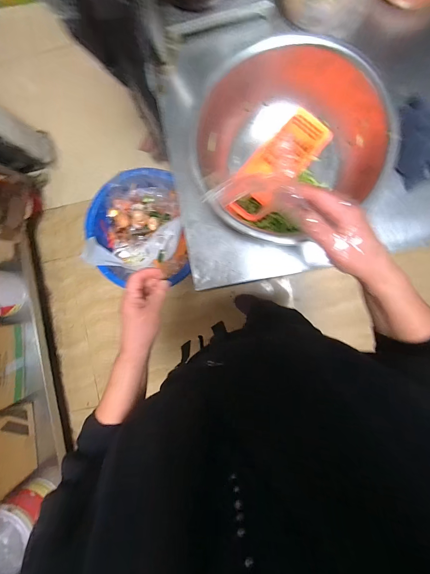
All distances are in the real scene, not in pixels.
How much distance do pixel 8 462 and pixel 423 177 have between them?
1712mm

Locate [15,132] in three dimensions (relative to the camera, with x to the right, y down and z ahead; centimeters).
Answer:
(-95.4, -74.5, 135.5)

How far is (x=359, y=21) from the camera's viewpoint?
0.53m

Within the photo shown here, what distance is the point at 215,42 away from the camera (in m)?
0.58

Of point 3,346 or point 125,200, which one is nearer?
point 125,200

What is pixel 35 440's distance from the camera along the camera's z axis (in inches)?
51.06

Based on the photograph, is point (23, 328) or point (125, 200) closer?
point (125, 200)

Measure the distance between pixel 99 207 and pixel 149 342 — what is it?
0.78 metres

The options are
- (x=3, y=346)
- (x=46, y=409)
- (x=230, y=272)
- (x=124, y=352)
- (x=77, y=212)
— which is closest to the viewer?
(x=124, y=352)

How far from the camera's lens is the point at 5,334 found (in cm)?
123.8

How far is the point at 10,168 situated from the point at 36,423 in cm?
124.8

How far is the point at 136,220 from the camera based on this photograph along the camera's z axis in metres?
1.04

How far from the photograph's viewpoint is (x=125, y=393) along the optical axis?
0.39 m

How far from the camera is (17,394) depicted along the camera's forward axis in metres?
1.25

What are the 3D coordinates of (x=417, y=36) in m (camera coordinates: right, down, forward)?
(0.444, -0.550, 0.568)

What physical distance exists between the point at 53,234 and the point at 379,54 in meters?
1.58

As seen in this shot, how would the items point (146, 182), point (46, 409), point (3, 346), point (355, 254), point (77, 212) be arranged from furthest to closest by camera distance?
point (77, 212) → point (46, 409) → point (3, 346) → point (146, 182) → point (355, 254)

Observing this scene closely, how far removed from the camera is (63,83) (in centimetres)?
142.9

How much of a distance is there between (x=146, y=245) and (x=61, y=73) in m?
1.15

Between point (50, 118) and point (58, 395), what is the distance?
4.659 ft

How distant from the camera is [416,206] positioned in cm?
52.1

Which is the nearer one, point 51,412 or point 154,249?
point 154,249

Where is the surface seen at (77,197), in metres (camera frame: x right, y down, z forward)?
(-0.727, -0.481, 1.484)
